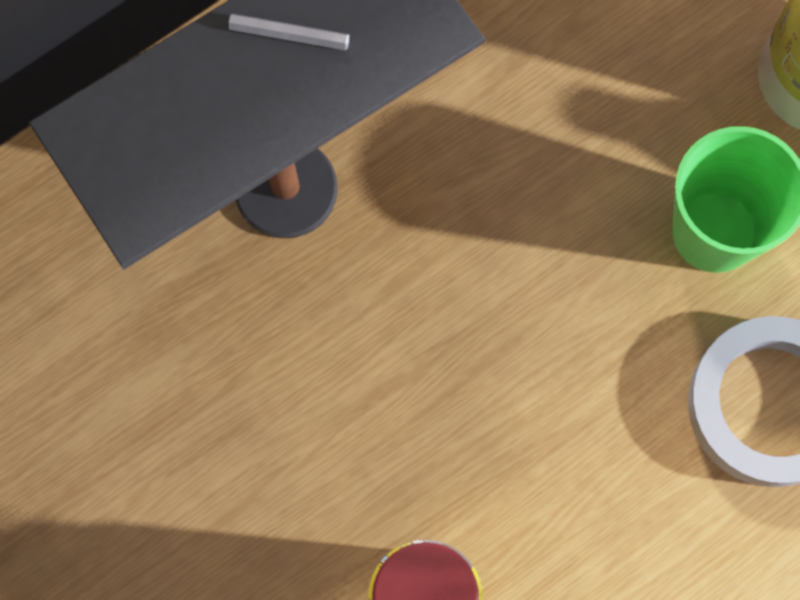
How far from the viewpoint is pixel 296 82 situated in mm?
903

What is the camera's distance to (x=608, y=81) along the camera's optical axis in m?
1.118

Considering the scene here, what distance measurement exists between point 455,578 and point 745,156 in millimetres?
333

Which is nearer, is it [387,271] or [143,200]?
[143,200]

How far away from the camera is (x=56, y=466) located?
3.476 feet

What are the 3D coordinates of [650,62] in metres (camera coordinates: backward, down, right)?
(-1.121, -0.164, 0.173)

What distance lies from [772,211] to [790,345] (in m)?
0.088

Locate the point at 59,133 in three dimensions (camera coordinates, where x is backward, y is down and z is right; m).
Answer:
(-0.898, -0.092, -0.189)

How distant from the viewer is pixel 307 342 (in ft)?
3.534

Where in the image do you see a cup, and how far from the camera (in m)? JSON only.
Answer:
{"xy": [735, 198], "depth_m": 1.092}

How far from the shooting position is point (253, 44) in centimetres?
90.9

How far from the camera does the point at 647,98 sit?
1.115 m

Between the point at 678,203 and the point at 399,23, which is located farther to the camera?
the point at 678,203

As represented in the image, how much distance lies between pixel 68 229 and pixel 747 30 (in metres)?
0.487

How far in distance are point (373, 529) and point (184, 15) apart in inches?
17.51

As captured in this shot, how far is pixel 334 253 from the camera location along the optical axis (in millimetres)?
1091

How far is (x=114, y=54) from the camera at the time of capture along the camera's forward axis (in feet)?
4.034
